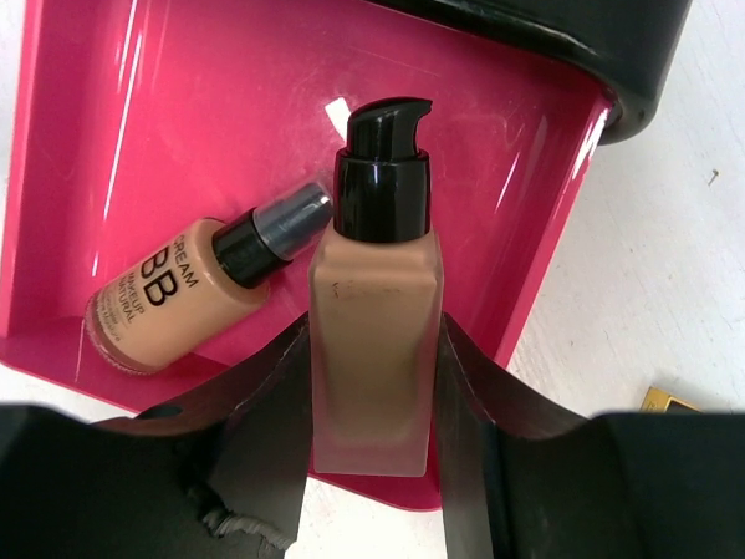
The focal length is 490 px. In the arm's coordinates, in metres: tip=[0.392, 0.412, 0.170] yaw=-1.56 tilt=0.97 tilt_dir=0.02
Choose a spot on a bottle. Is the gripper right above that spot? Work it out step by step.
Bottle: at (373, 323)
Spot straight below the gripper: (377, 321)
Gap right in the picture ≈ 0.000 m
Gap up in the picture ≈ 0.001 m
Picture right, in the arm's axes = (cos(yaw), sin(yaw)) = (cos(-1.56), sin(-1.56)) = (0.011, -1.000)
Picture up, in the arm's axes = (-sin(yaw), cos(yaw)) = (1.000, 0.011)
Move = gap right × picture right + gap up × picture up = 0.000 × (0.011, -1.000) + 0.001 × (1.000, 0.011) = (0.001, 0.000) m
Goal = tip + move = (0.392, 0.412) + (0.001, 0.000) = (0.393, 0.412) m
Distance to move = √(0.001² + 0.000²) = 0.001 m
Lined up (within 0.02 m)? 0.001 < 0.02, so yes
